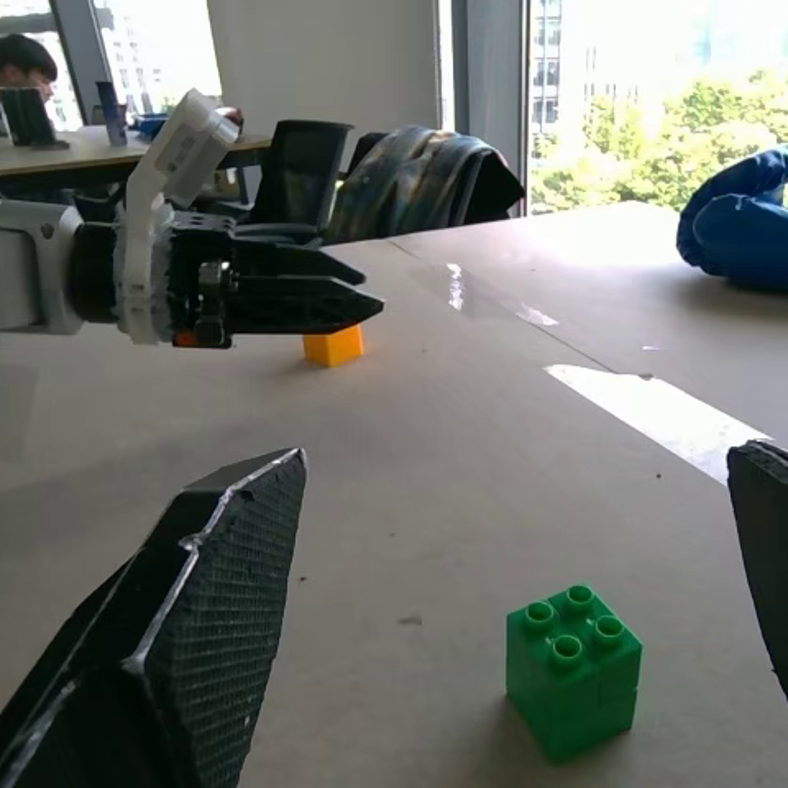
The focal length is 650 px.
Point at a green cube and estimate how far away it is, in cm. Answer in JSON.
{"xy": [573, 667], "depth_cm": 18.9}
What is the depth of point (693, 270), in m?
0.650
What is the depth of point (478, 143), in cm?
101.3
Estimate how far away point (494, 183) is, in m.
1.062
